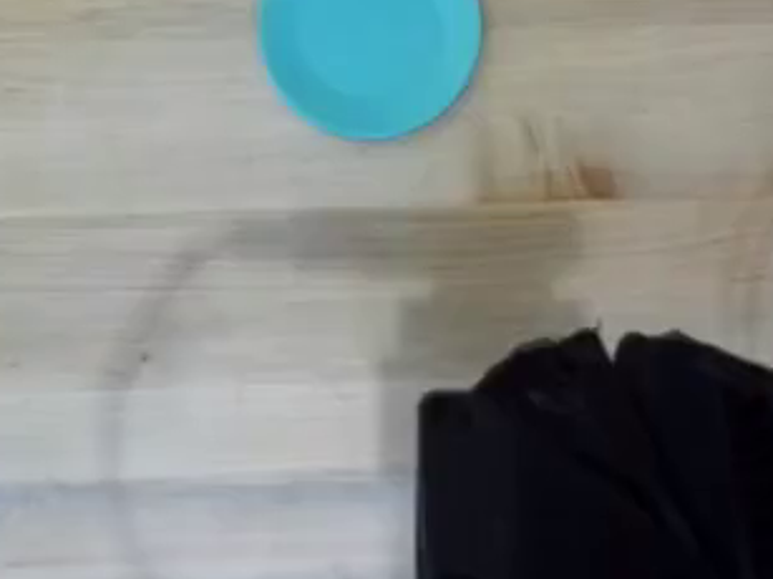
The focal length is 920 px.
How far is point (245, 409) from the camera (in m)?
0.48
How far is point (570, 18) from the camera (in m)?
0.48
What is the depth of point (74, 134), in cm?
47.7
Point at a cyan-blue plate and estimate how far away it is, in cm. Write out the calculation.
Location: (371, 1)
Endpoints: (260, 28), (479, 28)
Span in the image = 479 − 260 = 219 px
Real span ≈ 11.3 cm
Distance = focal length × real span / span in the image = 920 × 11.3 / 219 = 47.5 cm
